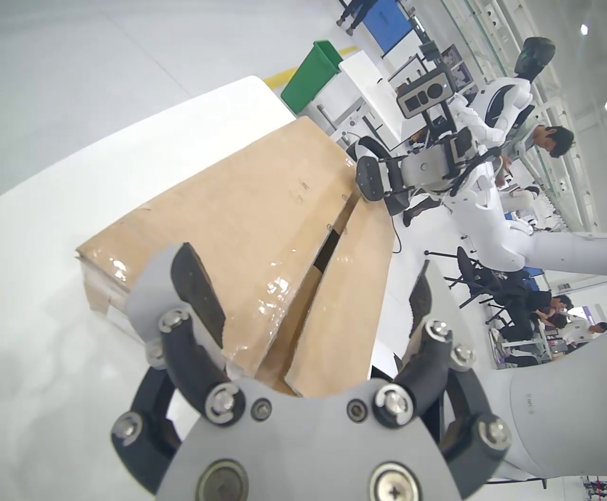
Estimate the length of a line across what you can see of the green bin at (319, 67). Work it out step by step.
Real size ≈ 21.0 cm
Edge pixels: (300, 66), (322, 87)
Apparent size = sqrt((322 - 300)^2 + (87 - 66)^2) = 30 px
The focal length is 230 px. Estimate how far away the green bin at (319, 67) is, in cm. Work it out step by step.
Depth = focal length * real size / apparent size = 230 * 21.0 / 30 = 161.0 cm
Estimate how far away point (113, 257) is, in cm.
11.8
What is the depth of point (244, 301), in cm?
15.7
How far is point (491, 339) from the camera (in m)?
3.461
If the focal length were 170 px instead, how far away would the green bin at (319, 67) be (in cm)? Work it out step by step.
Depth = focal length * real size / apparent size = 170 * 21.0 / 30 = 119.0 cm
